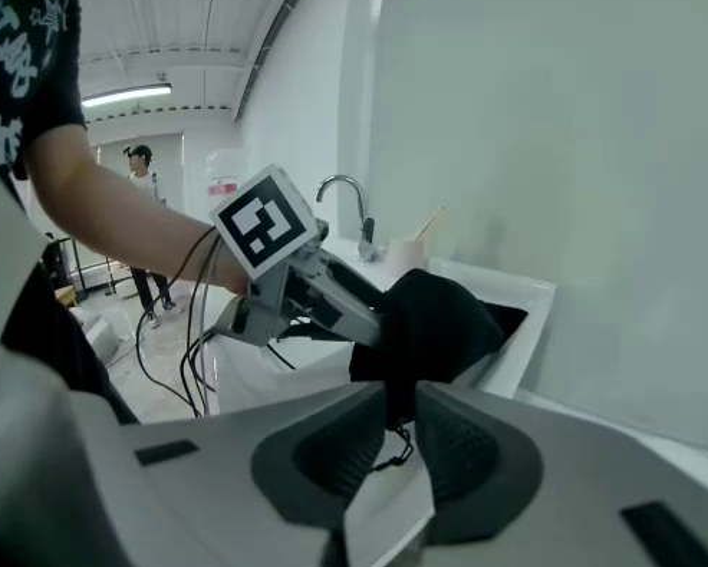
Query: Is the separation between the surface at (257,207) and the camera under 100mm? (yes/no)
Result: No.
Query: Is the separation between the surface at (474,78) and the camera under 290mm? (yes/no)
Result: No.
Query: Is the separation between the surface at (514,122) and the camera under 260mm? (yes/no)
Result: No.
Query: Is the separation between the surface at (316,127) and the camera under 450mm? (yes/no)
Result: No.
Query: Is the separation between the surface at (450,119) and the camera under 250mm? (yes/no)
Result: No.
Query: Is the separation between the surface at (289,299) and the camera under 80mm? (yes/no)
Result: No.
